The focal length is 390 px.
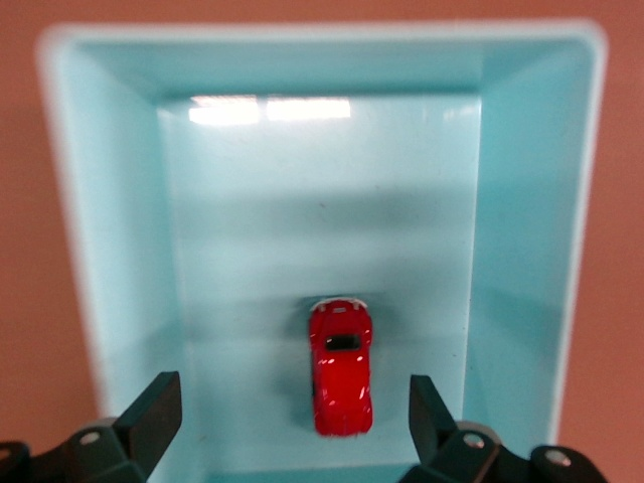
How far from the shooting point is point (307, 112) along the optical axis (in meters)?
0.27

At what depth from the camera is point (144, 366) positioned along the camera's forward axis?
23.8 centimetres

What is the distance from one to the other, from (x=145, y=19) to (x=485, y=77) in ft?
0.73

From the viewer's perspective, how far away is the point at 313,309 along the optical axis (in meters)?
0.29

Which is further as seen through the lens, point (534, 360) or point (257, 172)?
point (257, 172)

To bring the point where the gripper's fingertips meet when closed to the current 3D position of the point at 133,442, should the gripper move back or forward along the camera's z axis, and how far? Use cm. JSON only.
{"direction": "back", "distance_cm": 5.0}

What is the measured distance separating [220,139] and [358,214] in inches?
4.37

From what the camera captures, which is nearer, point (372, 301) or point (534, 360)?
point (534, 360)

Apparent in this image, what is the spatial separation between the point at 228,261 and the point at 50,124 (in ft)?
0.50

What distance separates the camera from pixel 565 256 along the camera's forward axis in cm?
20.0

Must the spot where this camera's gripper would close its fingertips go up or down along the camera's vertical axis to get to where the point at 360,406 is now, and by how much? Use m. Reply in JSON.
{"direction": "down", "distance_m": 0.056}

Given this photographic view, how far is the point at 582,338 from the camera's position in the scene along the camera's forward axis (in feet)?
1.04

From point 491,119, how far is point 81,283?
31.6 cm

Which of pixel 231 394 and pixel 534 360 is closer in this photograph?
pixel 534 360

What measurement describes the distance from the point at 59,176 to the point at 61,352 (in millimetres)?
134

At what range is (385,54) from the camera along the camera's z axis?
0.20 m

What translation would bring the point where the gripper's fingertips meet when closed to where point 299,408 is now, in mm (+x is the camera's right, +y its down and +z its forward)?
(-10, 74, 152)

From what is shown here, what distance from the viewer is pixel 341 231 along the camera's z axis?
0.29 m

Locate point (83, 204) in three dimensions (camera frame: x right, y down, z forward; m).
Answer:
(-0.116, -0.018, 0.186)

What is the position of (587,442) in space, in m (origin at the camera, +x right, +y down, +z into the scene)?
(0.230, 0.175, 0.338)

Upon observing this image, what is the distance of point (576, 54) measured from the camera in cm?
18.6

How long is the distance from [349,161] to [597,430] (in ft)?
1.04

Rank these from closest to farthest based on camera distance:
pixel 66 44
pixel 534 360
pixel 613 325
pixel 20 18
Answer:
pixel 66 44
pixel 534 360
pixel 20 18
pixel 613 325

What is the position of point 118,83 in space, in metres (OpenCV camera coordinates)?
(-0.114, -0.088, 0.213)

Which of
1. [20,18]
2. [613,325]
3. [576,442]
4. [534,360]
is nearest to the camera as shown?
[534,360]

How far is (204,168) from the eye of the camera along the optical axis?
27.3 cm

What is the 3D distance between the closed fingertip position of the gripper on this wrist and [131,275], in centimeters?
12.6
